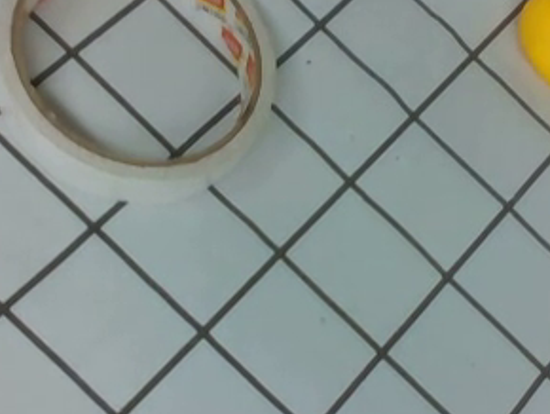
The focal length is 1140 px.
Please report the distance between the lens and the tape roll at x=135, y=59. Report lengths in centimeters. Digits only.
39.1

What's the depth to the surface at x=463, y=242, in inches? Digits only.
16.0

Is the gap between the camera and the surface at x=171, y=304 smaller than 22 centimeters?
nope

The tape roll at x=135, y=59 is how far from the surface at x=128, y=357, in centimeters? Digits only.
10.4

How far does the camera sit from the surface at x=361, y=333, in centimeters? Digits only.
38.2

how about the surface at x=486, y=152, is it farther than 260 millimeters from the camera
yep

